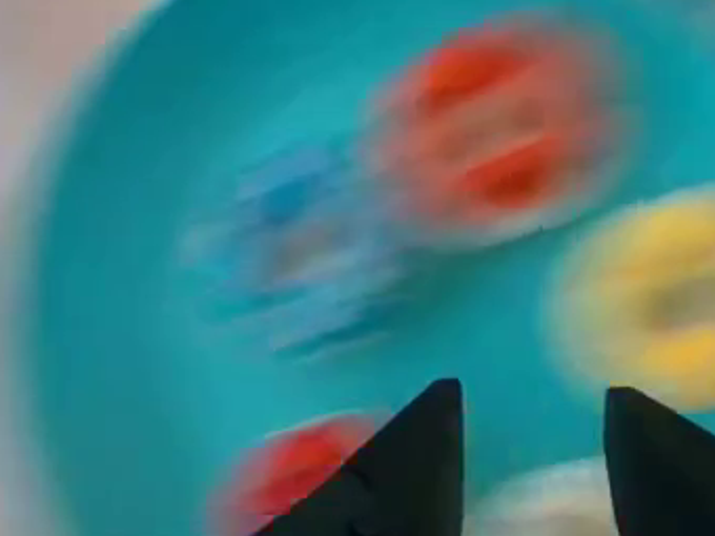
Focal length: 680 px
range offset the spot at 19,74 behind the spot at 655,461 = 0.132m
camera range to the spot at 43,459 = 0.206m
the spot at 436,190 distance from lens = 0.162m
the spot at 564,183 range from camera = 0.151m
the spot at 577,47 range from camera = 0.150m
